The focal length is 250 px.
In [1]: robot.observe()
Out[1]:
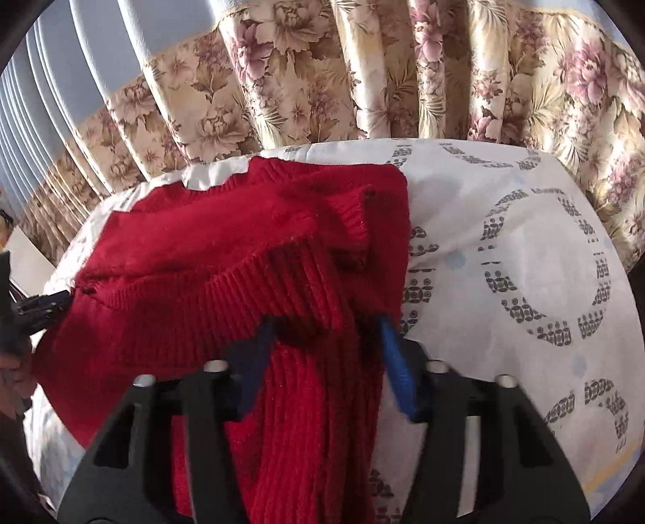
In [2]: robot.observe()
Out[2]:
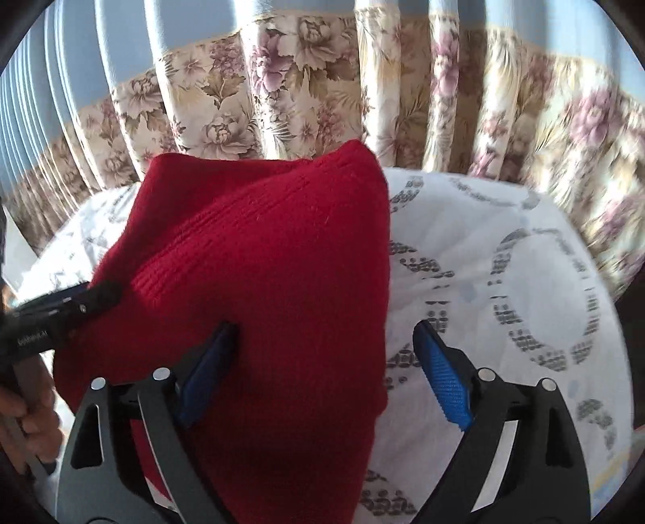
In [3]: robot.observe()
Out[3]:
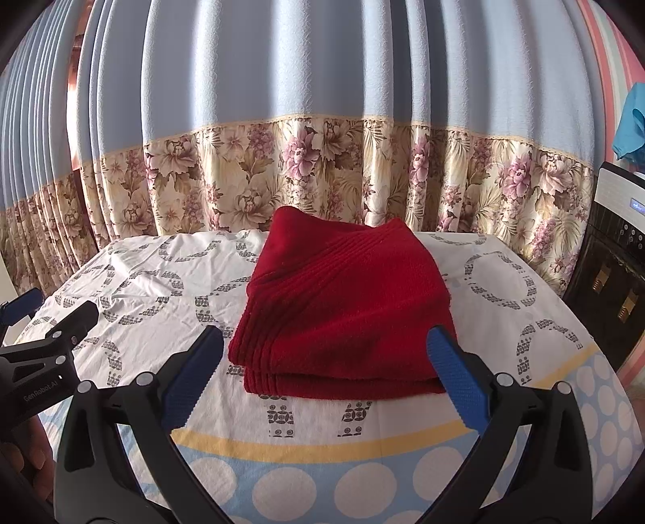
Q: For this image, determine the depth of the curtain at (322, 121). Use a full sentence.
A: In camera coordinates, the curtain at (322, 121) has a depth of 21.4in.
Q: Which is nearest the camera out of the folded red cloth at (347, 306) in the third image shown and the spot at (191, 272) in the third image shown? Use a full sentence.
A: For the folded red cloth at (347, 306) in the third image shown versus the spot at (191, 272) in the third image shown, closer to the camera is the folded red cloth at (347, 306) in the third image shown.
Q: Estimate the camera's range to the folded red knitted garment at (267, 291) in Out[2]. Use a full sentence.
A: In camera coordinates, the folded red knitted garment at (267, 291) in Out[2] has a depth of 4.4in.
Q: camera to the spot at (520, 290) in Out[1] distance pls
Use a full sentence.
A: Seen from the camera, the spot at (520, 290) in Out[1] lies at a depth of 5.3in.
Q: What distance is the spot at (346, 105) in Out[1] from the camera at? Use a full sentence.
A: In camera coordinates, the spot at (346, 105) in Out[1] has a depth of 19.0in.
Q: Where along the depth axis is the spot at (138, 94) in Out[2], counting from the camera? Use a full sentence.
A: The spot at (138, 94) in Out[2] appears at a camera distance of 16.4in.
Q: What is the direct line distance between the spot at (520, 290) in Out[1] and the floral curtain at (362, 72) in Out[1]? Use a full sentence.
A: From the spot at (520, 290) in Out[1] to the floral curtain at (362, 72) in Out[1] it is 14.4in.
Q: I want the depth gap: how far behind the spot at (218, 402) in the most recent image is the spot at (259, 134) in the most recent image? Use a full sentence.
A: The range offset of the spot at (259, 134) in the most recent image beyond the spot at (218, 402) in the most recent image is 16.5in.
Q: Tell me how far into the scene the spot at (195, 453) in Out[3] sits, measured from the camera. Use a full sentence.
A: The depth at the spot at (195, 453) in Out[3] is 5.5in.
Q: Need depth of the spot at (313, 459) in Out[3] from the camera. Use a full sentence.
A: The camera is separated from the spot at (313, 459) in Out[3] by 5.9in.
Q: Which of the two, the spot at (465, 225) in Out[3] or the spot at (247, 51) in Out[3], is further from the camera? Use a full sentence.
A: Of the spot at (465, 225) in Out[3] and the spot at (247, 51) in Out[3], the more distant from the viewpoint is the spot at (465, 225) in Out[3].
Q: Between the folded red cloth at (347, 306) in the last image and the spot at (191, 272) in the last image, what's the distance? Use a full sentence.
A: The real-world distance between the folded red cloth at (347, 306) in the last image and the spot at (191, 272) in the last image is approximately 11.7in.
